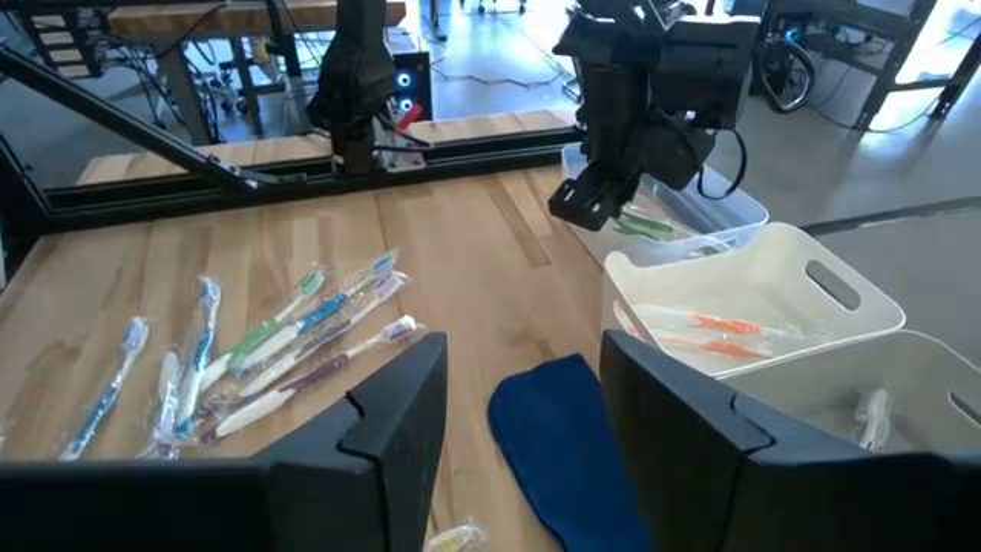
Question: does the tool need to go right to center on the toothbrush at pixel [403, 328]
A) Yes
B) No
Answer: B)

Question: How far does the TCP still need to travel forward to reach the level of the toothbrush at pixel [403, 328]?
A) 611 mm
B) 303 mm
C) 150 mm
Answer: B)

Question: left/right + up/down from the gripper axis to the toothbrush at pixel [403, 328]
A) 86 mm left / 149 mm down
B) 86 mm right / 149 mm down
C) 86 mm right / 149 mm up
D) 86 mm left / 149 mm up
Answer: A)

